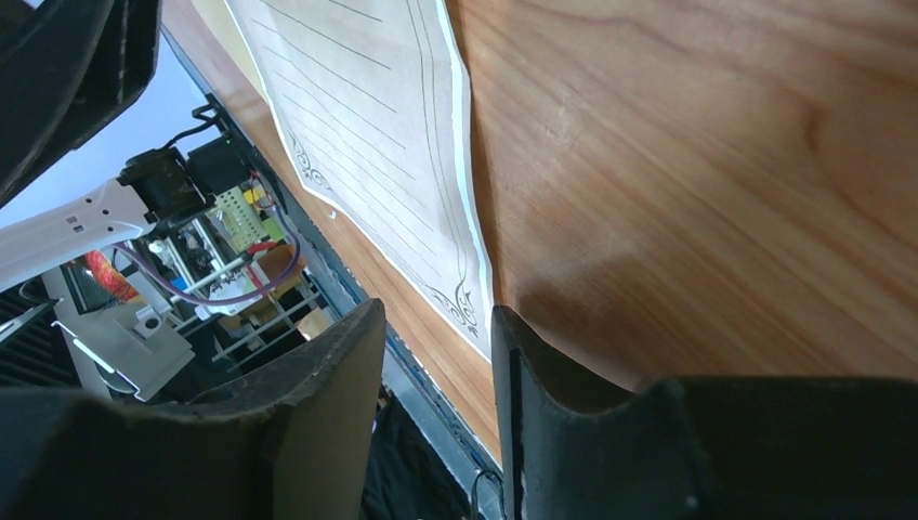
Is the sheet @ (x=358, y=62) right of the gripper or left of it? Left
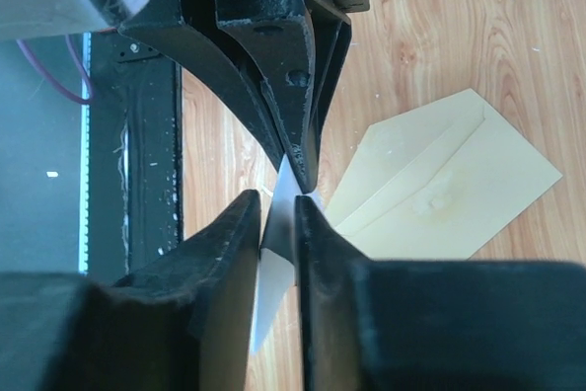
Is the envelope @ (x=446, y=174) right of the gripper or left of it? Right
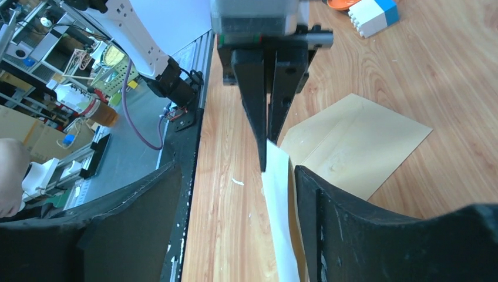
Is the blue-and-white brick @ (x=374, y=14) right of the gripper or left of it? Right
